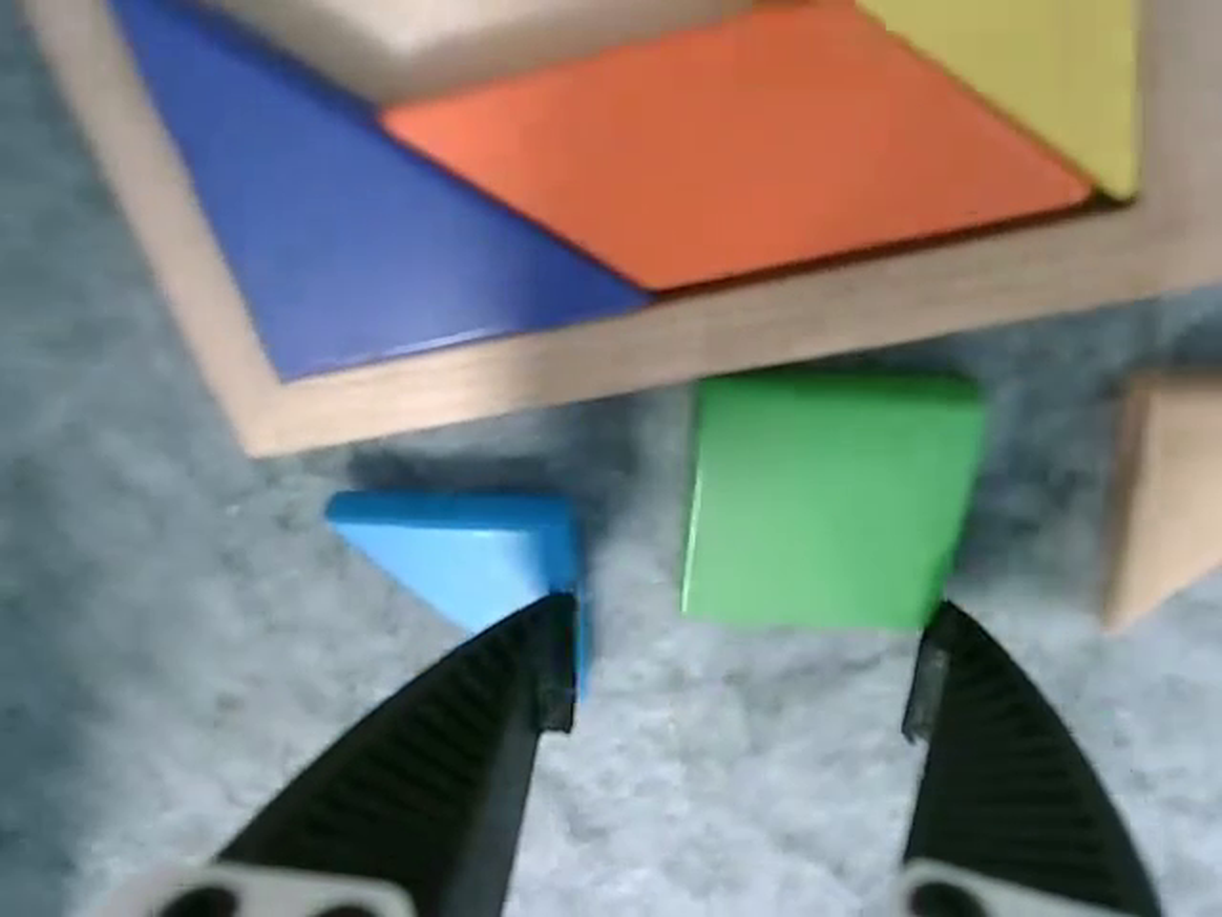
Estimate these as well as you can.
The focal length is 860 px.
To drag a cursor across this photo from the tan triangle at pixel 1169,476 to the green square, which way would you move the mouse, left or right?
left
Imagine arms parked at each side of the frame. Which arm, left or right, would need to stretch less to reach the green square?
right
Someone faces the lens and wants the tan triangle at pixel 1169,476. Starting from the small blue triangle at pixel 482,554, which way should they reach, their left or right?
left
